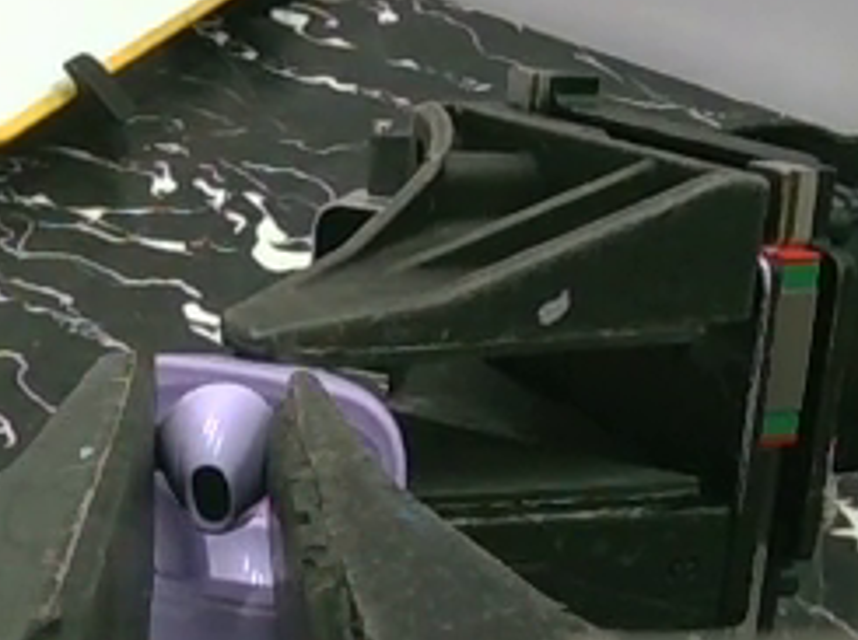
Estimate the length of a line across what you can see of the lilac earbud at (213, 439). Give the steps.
Physical size ≈ 1.5 cm
Opposite edges: (206, 529), (218, 382)
Size in pixels = √((218 - 206)² + (529 - 382)²) = 147 px
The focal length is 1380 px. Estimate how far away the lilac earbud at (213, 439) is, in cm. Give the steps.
Distance from the camera = focal length × physical size / size in pixels = 1380 × 1.5 / 147 = 14.1 cm
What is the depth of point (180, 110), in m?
0.567
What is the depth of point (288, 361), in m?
0.179
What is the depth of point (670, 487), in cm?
20.2
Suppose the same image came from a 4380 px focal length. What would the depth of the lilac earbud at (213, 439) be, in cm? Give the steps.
Distance from the camera = focal length × physical size / size in pixels = 4380 × 1.5 / 147 = 44.7 cm
